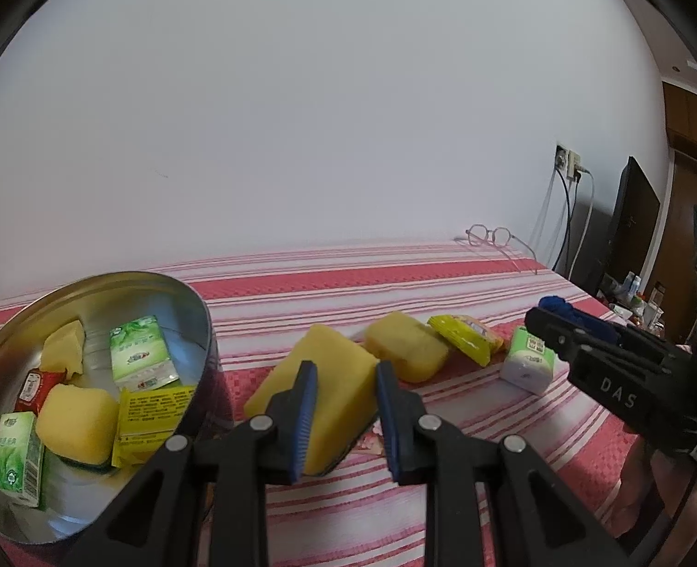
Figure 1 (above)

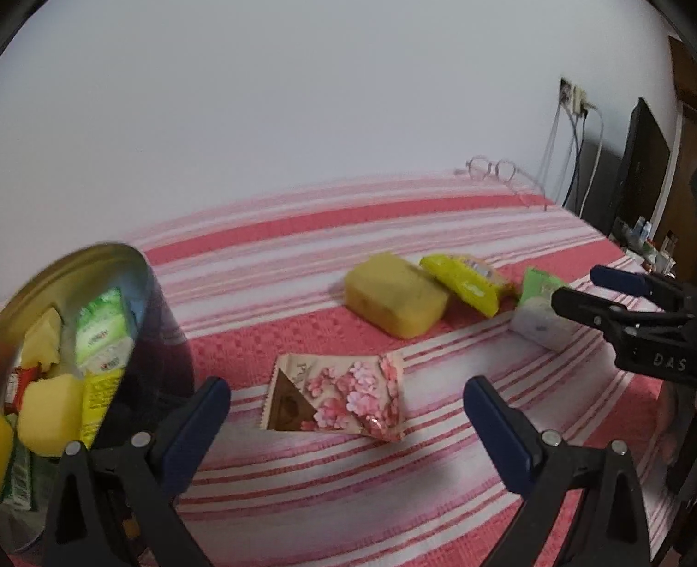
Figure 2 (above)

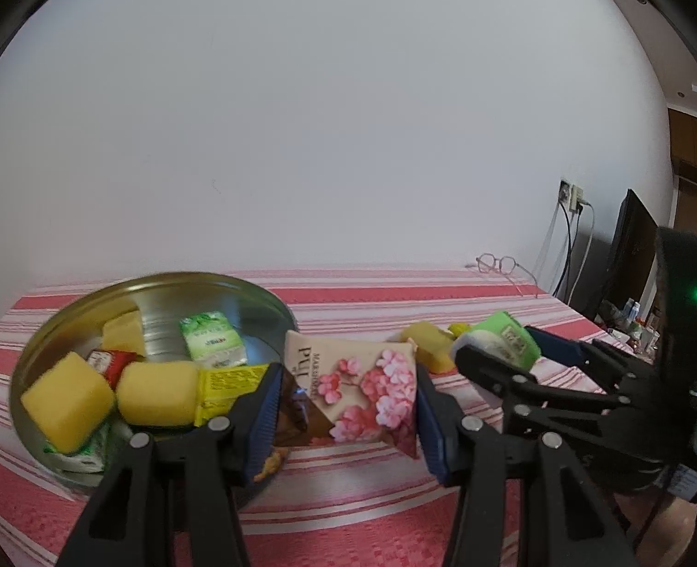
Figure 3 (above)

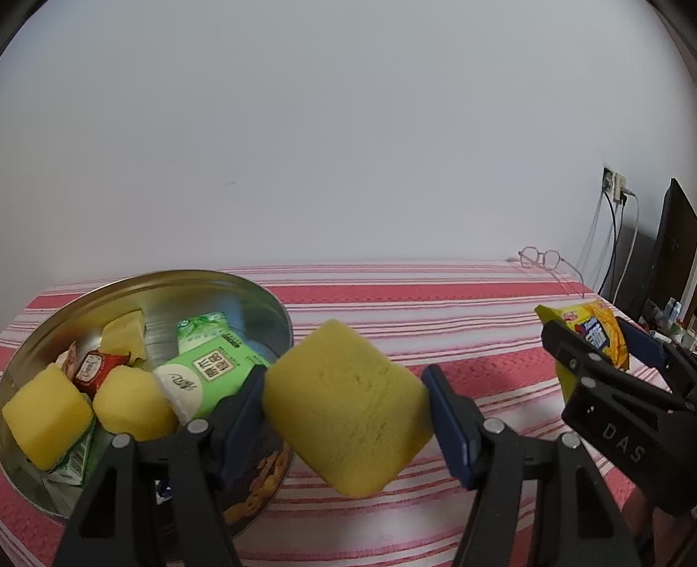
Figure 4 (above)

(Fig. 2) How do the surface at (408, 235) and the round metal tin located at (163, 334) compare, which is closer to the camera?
The round metal tin located at (163, 334).
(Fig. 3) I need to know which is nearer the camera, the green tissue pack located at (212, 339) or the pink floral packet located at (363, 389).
The pink floral packet.
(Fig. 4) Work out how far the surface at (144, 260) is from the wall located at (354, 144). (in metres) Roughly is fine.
About 0.42 metres.
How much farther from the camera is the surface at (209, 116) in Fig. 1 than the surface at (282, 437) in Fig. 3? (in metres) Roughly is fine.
0.23 metres.
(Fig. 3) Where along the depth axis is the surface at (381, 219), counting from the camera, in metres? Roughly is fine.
About 0.54 metres.
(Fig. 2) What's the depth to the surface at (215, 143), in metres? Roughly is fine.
About 0.33 metres.
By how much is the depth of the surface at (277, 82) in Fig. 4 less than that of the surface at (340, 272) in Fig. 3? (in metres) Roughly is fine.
0.17 metres.
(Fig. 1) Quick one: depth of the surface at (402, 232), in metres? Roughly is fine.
About 0.53 metres.
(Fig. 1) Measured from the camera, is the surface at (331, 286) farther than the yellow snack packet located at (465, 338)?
Yep.
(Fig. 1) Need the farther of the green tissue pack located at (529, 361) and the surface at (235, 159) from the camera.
The surface at (235, 159).
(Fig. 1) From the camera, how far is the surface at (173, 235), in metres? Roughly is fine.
About 0.38 metres.
